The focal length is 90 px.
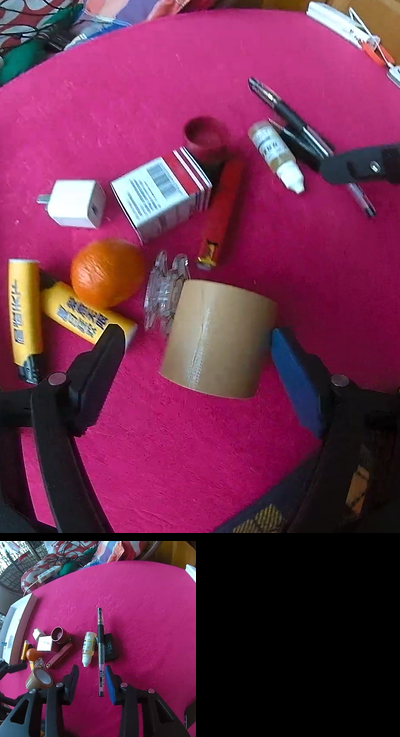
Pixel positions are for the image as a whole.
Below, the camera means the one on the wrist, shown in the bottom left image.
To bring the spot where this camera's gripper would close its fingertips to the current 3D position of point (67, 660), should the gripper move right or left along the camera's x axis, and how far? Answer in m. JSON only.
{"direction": "left", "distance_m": 0.056}

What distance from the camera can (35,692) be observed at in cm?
5.8

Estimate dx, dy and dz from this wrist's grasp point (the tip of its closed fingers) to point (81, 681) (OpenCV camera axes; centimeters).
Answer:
(-2.4, 3.9, 3.6)

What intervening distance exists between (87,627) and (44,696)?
6.11 inches

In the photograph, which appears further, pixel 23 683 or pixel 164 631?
pixel 23 683

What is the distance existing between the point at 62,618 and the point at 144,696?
0.23 metres

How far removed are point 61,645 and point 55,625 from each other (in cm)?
7.2

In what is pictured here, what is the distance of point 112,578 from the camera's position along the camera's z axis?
22.0 cm

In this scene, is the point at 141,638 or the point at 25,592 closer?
the point at 141,638

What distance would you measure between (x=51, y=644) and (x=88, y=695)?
0.12 meters

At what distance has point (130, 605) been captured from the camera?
182 millimetres

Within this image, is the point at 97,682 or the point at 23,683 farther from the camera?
the point at 23,683

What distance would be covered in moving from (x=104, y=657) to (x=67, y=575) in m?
0.35

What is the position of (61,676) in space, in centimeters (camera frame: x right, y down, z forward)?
(-7.7, 7.9, 17.6)

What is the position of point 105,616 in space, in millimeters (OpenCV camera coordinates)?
(16, -47, 190)

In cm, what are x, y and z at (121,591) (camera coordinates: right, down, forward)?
(5.8, -11.7, 19.9)

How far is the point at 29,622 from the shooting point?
269 mm

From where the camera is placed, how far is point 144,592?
183mm

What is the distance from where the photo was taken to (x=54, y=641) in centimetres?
16.0

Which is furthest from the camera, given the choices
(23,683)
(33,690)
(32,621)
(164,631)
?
(32,621)

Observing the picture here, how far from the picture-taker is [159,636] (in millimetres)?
149

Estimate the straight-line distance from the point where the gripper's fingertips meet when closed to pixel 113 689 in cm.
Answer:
5.9

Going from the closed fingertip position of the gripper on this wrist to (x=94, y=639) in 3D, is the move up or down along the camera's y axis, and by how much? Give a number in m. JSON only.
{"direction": "up", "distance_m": 0.042}

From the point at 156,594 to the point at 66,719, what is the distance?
0.36 metres

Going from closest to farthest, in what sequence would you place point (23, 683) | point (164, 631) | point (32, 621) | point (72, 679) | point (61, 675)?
point (72, 679), point (164, 631), point (61, 675), point (23, 683), point (32, 621)

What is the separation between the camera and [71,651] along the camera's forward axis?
186 millimetres

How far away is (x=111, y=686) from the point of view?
0.255 ft
